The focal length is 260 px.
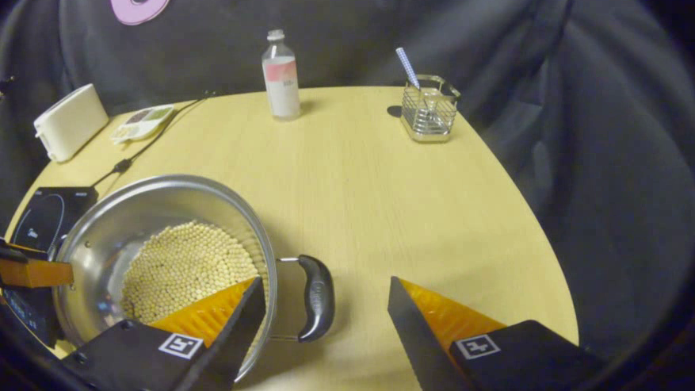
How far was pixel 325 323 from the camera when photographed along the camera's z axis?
139mm

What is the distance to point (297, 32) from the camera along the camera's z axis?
0.467 metres

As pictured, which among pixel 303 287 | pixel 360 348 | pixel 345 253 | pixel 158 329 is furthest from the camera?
pixel 345 253

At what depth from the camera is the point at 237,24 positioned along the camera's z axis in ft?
1.401

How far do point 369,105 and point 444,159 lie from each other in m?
0.230

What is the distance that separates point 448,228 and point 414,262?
7.0cm

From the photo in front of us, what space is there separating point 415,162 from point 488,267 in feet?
0.682

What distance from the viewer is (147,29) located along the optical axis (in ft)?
1.179

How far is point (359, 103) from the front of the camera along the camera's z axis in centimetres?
52.7

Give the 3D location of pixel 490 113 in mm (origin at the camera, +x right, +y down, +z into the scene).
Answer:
(448, -276, 663)

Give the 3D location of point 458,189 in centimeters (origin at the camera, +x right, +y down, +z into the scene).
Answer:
(15.7, -0.7, 33.7)

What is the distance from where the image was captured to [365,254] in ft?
0.868

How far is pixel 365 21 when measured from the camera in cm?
45.4

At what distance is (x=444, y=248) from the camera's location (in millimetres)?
268

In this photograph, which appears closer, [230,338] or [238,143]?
[230,338]

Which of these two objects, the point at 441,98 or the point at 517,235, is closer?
the point at 517,235

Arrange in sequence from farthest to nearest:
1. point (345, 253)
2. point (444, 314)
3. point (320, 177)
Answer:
point (320, 177), point (345, 253), point (444, 314)

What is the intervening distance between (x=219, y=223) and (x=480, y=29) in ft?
2.375

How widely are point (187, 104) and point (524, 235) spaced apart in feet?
2.602

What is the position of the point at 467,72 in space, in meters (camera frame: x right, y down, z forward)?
(0.334, -0.366, 0.557)

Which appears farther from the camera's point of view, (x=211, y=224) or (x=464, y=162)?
(x=464, y=162)

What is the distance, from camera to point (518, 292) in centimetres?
21.8

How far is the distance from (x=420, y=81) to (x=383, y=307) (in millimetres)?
423
